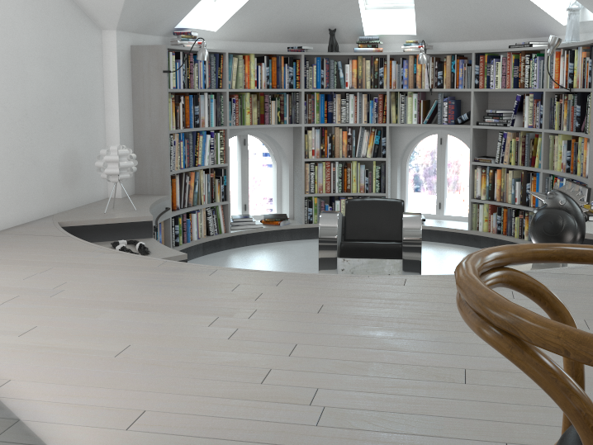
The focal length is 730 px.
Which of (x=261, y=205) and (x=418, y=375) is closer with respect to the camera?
(x=418, y=375)

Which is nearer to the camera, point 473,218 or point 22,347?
point 22,347

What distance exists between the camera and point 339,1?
7474mm

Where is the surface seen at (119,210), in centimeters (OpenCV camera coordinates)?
(-141, -9, 588)

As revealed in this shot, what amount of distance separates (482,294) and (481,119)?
708 centimetres

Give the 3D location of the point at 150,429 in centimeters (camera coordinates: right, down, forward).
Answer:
(-41, 59, 213)

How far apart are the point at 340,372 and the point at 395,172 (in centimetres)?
601

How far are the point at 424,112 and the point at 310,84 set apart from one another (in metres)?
1.28

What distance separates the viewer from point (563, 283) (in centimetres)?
364

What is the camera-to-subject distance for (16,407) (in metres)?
2.29

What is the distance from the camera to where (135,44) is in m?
6.68

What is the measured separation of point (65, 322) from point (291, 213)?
5.42 meters

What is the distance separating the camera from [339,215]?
235 inches

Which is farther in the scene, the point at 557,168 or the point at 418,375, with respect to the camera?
the point at 557,168

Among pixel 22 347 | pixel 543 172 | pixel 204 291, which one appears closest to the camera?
pixel 22 347

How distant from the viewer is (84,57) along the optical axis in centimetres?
606

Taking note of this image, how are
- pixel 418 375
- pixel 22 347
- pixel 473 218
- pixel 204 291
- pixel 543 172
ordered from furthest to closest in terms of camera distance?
pixel 473 218 → pixel 543 172 → pixel 204 291 → pixel 22 347 → pixel 418 375

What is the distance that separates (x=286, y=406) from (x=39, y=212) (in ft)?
12.6

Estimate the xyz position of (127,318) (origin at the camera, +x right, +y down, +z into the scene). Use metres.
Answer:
(-0.71, 0.40, 3.15)

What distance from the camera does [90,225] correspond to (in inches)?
216

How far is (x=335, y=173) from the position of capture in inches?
320

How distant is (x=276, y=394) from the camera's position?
236cm

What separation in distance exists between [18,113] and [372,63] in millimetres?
3988
